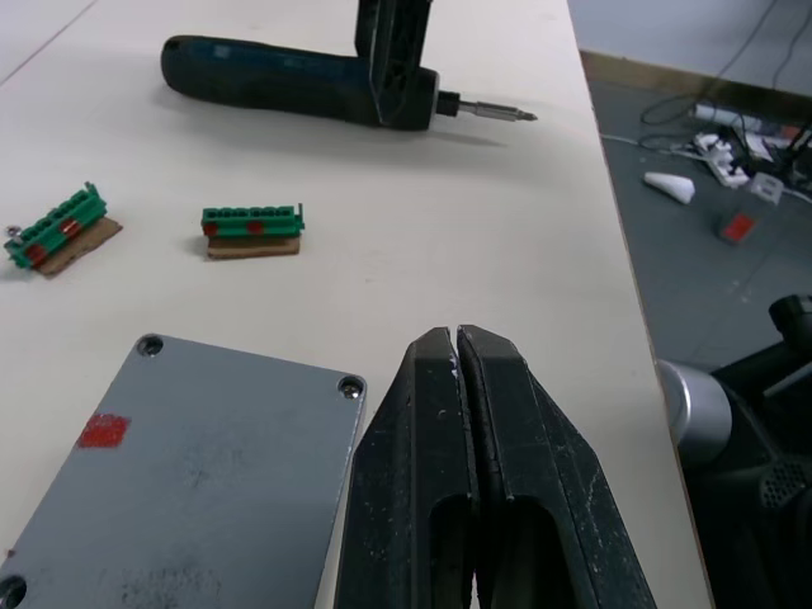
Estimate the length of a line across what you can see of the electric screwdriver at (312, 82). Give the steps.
True size ≈ 22.4 cm
Opposite edges: (162, 61), (533, 115)
Size in pixels = sqrt((533 - 162)^2 + (115 - 61)^2) = 375 px
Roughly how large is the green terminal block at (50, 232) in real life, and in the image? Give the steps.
True size ≈ 4.4 cm
Opposite edges: (14, 260), (99, 196)
Size in pixels = sqrt((99 - 14)^2 + (260 - 196)^2) = 106 px
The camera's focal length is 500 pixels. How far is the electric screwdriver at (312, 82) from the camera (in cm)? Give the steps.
Distance from the camera = focal length * true size / size in pixels = 500 * 22.4 / 375 = 29.9 cm
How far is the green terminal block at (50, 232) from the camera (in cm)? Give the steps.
Distance from the camera = focal length * true size / size in pixels = 500 * 4.4 / 106 = 20.8 cm
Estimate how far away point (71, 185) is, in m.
0.255
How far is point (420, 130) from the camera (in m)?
0.310
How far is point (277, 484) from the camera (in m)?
0.125
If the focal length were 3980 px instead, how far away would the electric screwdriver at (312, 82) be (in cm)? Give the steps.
Distance from the camera = focal length * true size / size in pixels = 3980 * 22.4 / 375 = 237.7 cm
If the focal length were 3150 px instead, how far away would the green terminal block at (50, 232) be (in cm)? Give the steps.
Distance from the camera = focal length * true size / size in pixels = 3150 * 4.4 / 106 = 130.8 cm
